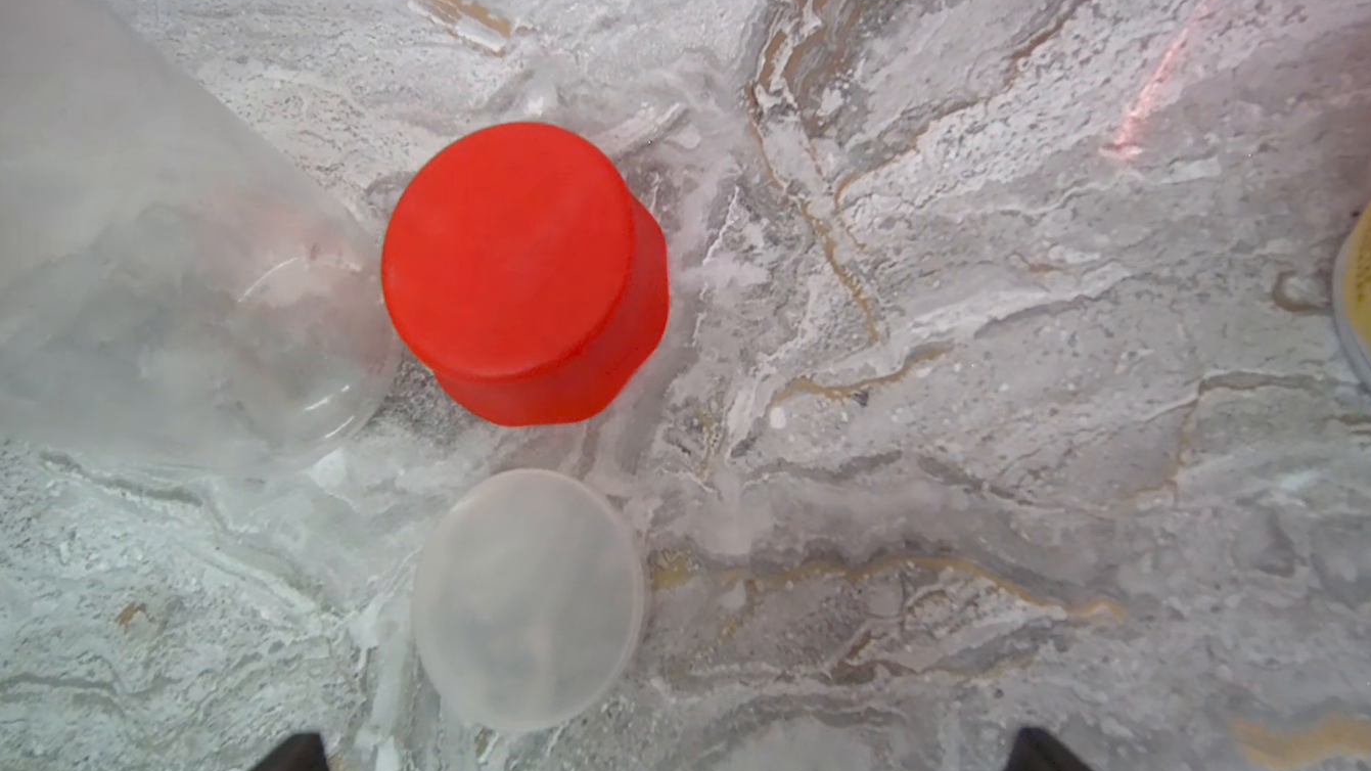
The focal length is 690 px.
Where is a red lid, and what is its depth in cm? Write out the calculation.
Pixel: (521, 248)
Edges: (429, 163), (623, 384)
Size in pixels = √((623 − 429)² + (384 − 163)²) = 294 px
Physical size ≈ 7.2 cm
Distance from the camera = focal length × physical size / size in pixels = 690 × 7.2 / 294 = 16.9 cm
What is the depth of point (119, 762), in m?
0.180
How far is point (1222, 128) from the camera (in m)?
0.175
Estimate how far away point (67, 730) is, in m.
0.184
